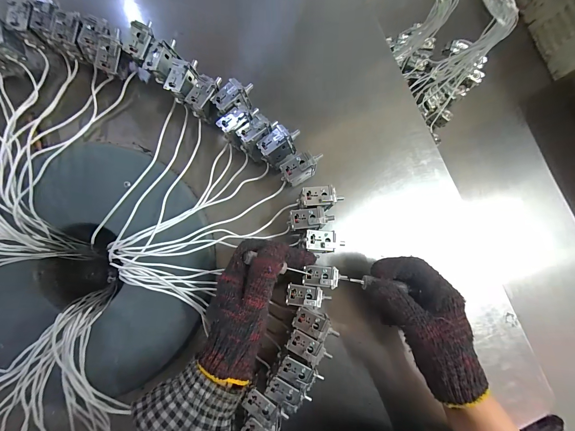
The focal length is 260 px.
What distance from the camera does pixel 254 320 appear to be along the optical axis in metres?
0.242

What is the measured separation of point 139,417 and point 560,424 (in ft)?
2.931

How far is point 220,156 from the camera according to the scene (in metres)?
0.337

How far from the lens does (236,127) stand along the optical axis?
305 mm

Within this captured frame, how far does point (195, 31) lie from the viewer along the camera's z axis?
2.027 ft

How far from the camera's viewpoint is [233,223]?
0.333 metres

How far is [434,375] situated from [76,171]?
1.507 ft

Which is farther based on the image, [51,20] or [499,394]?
[499,394]

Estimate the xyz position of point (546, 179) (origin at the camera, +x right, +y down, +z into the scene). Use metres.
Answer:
(0.681, -0.094, 0.674)

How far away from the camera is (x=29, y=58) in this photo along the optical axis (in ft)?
1.066

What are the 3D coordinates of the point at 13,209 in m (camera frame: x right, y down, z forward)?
(-0.299, -0.006, 0.279)

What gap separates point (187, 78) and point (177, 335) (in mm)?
312

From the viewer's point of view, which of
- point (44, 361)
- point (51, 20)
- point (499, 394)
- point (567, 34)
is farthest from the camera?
point (567, 34)

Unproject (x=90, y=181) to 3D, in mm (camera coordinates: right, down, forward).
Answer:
(-247, -42, 320)

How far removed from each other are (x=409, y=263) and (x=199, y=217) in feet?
0.839

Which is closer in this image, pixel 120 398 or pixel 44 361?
pixel 44 361

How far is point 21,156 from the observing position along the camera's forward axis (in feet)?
0.996

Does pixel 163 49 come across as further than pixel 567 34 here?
No

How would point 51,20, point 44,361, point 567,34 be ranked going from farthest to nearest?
point 567,34
point 51,20
point 44,361

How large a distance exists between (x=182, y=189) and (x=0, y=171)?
201mm

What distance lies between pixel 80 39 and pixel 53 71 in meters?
0.084

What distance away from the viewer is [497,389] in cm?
33.4

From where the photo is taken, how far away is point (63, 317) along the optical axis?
0.272 meters
